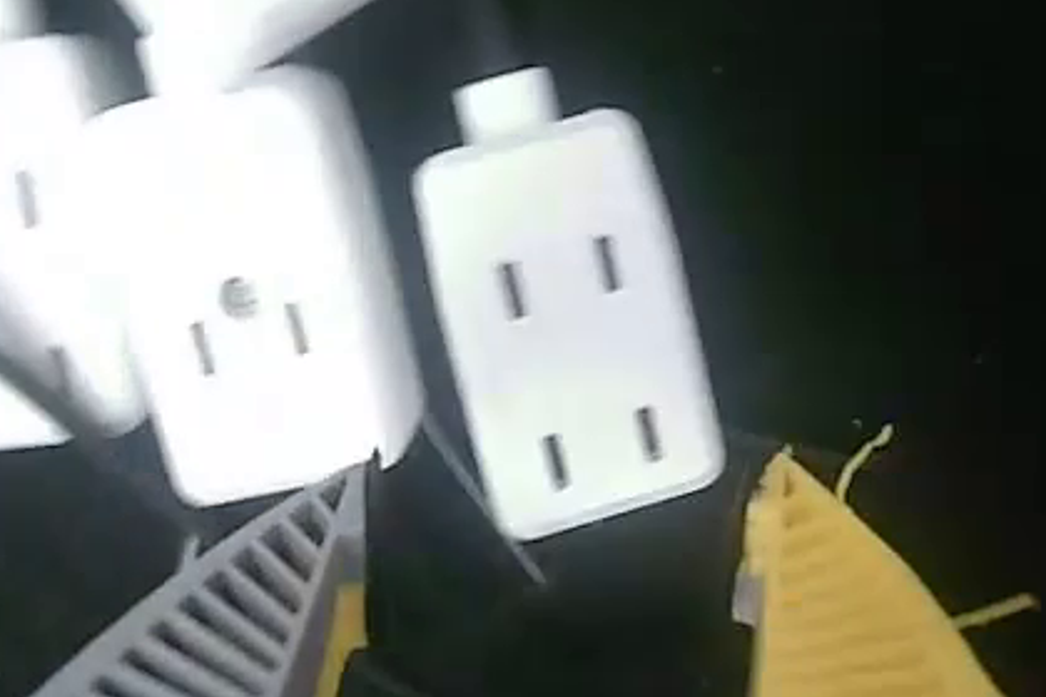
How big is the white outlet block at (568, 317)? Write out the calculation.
Physical span ≈ 5.7 cm
Edge pixels: (505, 78), (619, 512)
Apparent span = √((619 - 505)² + (512 - 78)²) = 449 px
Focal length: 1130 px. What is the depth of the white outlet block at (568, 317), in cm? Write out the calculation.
Depth = focal length × physical span / apparent span = 1130 × 5.7 / 449 = 14.3 cm
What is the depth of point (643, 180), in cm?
13.6
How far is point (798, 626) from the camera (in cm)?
10.1
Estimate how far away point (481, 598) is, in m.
0.172
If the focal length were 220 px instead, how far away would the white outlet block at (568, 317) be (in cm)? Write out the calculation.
Depth = focal length × physical span / apparent span = 220 × 5.7 / 449 = 2.8 cm
